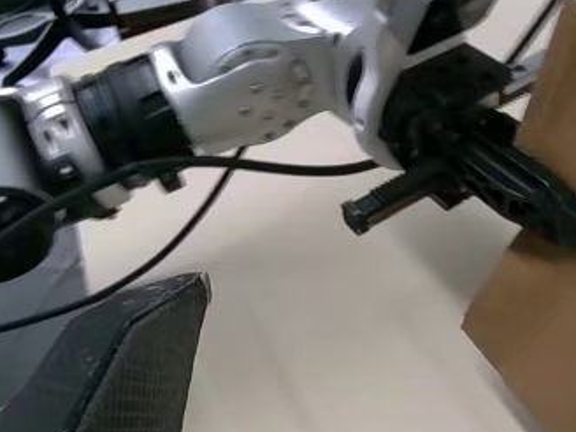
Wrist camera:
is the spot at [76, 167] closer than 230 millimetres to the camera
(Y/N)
N
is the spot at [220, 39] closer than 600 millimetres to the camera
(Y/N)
Y
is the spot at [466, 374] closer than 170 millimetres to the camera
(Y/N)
N
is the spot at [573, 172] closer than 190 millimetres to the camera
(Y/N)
N
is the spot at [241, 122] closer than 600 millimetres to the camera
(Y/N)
Y
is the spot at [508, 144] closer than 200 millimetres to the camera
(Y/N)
N
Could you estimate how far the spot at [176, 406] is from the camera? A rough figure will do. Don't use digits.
ninety-one millimetres
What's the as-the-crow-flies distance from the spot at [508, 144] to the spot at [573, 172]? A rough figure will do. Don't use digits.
thirty-one millimetres
